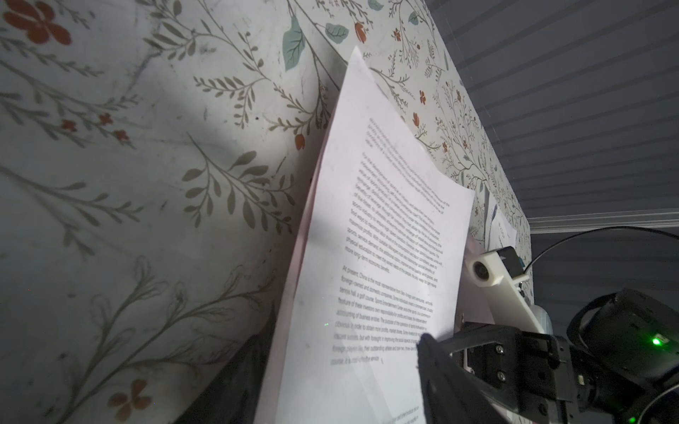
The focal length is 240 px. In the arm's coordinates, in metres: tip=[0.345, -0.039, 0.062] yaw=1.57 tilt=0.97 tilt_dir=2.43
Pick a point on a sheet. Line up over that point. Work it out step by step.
Sheet: at (386, 239)
Spot straight below the gripper: (273, 327)
Offset right in the image ≈ 0.087 m
Offset up in the image ≈ 0.050 m
Image right, in the arm's axes = (cos(yaw), sin(yaw)) = (cos(1.57), sin(1.57)) = (0.001, 1.000)
Image up, in the arm's axes = (-sin(yaw), cos(yaw)) = (-1.000, 0.001)
Move = offset right * image right + offset up * image up = 0.087 * (0.001, 1.000) + 0.050 * (-1.000, 0.001) = (-0.050, 0.087) m
New position = tip + move = (0.345, -0.039) + (-0.050, 0.087) = (0.295, 0.048) m
Distance to move = sqrt((-0.050)^2 + 0.087^2) = 0.100 m
Lined up before moving (within 0.02 m)? 0.100 >= 0.02, so no
